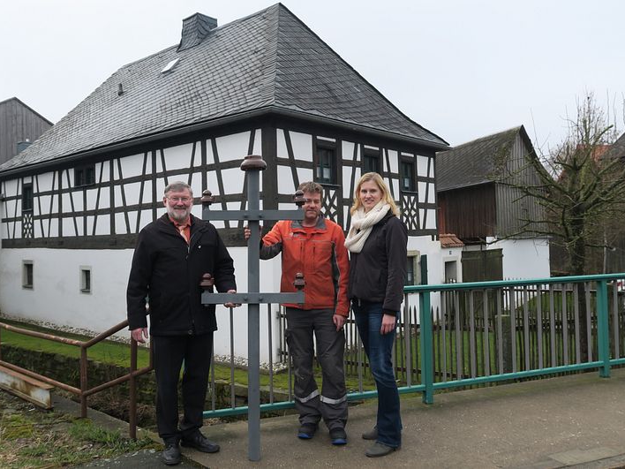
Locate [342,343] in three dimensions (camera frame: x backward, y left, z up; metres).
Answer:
(-3.77, -0.20, -0.74)

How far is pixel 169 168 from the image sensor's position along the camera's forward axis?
43.0ft

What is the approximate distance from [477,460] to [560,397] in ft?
5.69

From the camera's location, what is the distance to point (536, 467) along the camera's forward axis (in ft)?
10.6

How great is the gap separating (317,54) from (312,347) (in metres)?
12.4

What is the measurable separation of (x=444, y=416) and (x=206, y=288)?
83.7 inches

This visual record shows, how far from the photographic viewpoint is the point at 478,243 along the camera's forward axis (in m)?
19.8

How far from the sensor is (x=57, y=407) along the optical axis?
541 cm

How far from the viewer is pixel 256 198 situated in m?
3.36

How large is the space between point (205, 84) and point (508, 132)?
14512 millimetres

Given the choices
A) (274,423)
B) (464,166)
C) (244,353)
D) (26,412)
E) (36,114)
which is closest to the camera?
(274,423)

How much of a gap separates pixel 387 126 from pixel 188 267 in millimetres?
11035

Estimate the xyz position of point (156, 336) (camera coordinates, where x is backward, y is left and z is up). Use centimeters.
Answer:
(-347, 97, -64)

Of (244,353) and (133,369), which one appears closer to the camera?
(133,369)

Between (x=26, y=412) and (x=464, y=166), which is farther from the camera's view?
(x=464, y=166)

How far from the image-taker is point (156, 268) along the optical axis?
3.44 m

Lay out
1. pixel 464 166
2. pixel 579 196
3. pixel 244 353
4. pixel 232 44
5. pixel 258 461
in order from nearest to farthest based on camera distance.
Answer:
pixel 258 461, pixel 579 196, pixel 244 353, pixel 232 44, pixel 464 166

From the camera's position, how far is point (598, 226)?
11.9 metres

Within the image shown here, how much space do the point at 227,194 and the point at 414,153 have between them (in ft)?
18.4

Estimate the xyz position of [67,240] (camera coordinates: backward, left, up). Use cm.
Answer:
(-1653, 727, -18)

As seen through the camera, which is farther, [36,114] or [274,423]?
[36,114]

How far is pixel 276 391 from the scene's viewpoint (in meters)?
6.77

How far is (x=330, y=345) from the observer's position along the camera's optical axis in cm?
370
